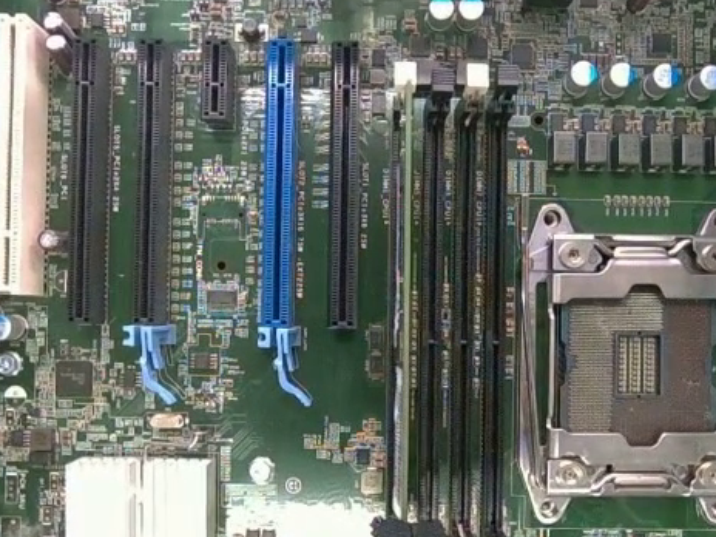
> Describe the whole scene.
This is a top-down view of a green computer motherboard. Long expansion slots, mostly black with one blue and one cream, run up and down on the left, with memory slots near the middle. A metal-framed processor socket is on the right, and small electronic parts are scattered around the board.
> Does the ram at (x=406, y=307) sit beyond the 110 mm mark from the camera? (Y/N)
Y.
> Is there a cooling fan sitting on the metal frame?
No, there isn't.
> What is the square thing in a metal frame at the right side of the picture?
It is a CPU socket with its metal holding frame.
